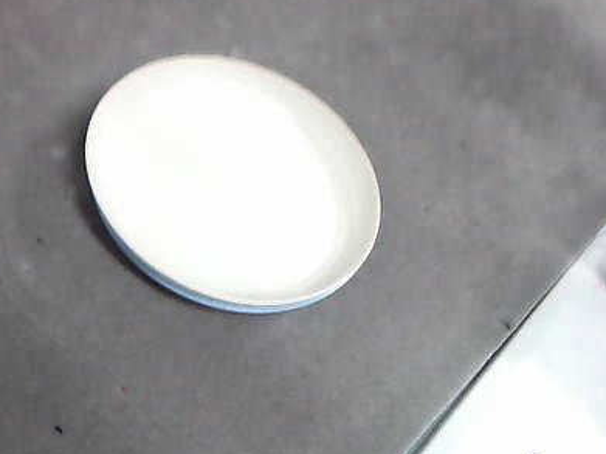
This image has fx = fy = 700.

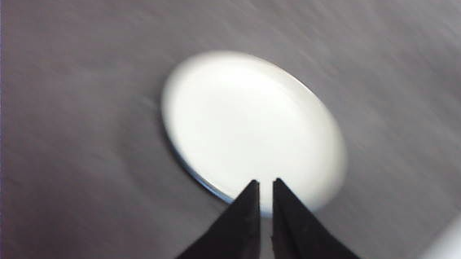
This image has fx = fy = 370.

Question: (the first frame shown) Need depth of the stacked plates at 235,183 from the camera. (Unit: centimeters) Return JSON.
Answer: {"estimate_cm": 50.2}

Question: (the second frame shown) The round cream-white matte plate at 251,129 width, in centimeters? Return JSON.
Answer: {"estimate_cm": 24.9}

